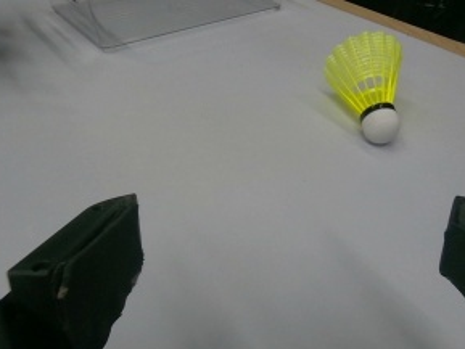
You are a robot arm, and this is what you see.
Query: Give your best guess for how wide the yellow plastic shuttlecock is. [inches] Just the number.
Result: 2
